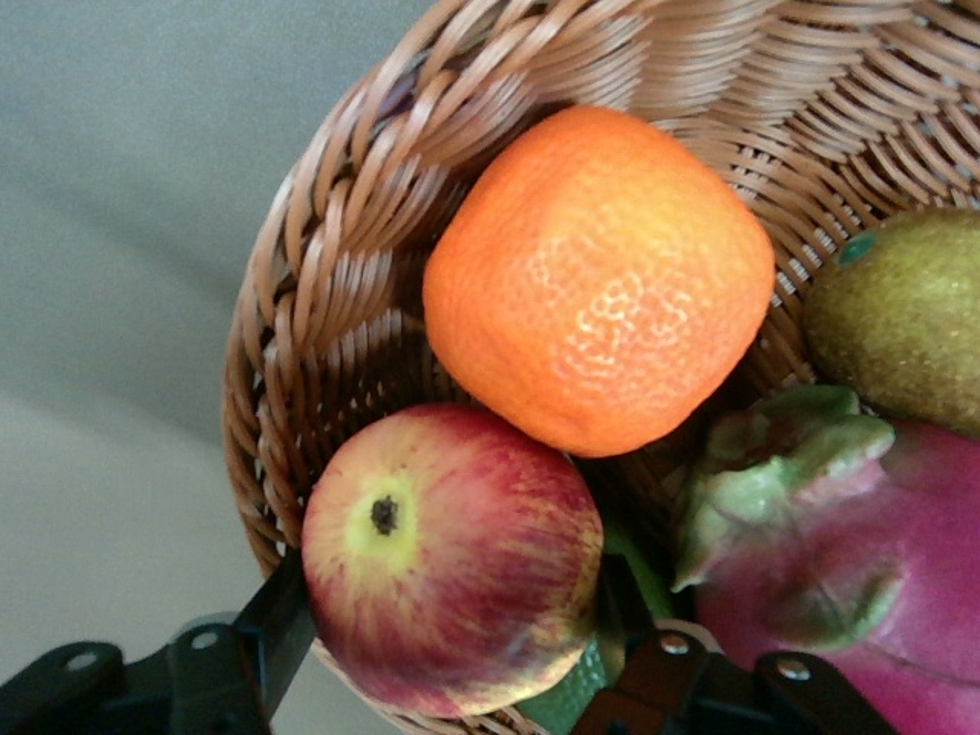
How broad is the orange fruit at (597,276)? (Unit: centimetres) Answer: 6.5 cm
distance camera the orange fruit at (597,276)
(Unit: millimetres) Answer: 109 mm
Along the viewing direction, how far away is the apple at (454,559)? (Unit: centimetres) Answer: 11.7 cm
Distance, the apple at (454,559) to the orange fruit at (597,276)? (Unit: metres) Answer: 0.061 m
